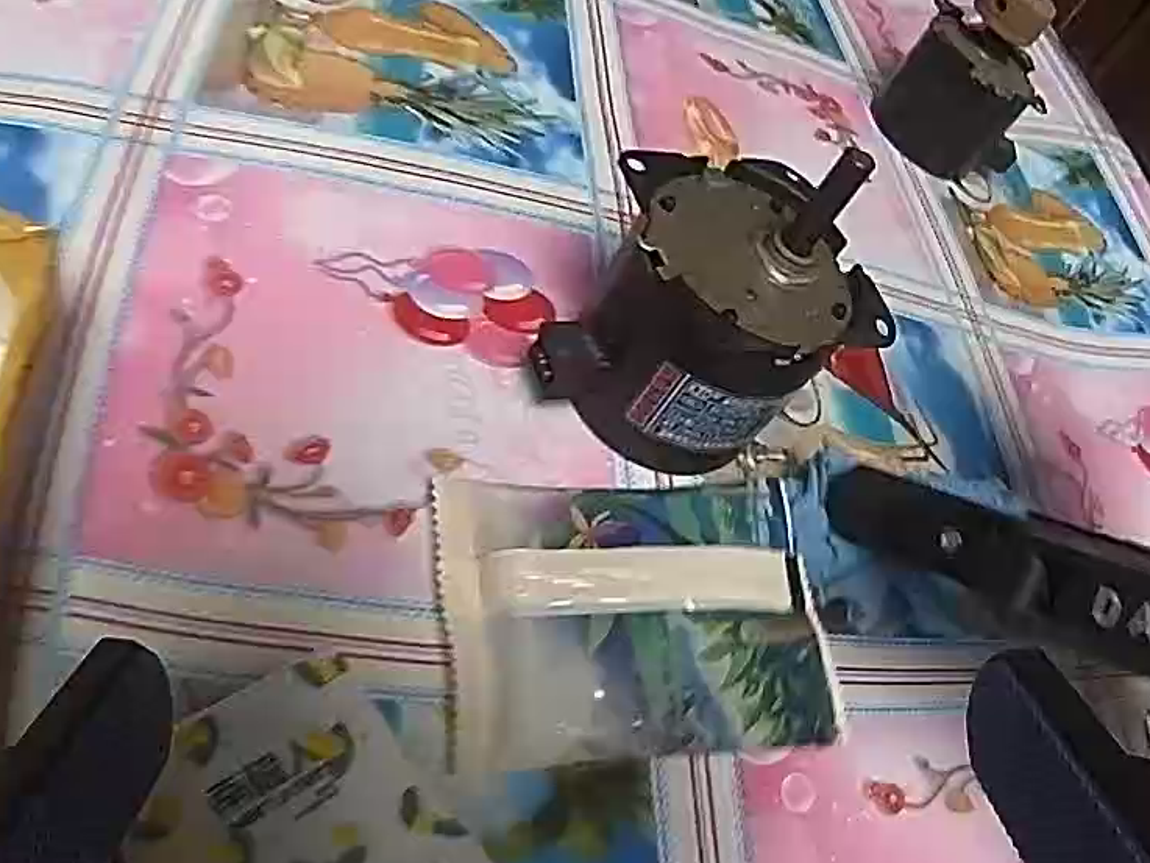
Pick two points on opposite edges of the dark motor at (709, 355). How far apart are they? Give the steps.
Actual size: about 7.7 cm
Edges: (709, 159), (709, 473)
Size in the image = 473 - 159 = 314 px
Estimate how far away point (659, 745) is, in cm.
19.2
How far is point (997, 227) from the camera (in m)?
0.397
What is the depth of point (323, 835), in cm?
14.3
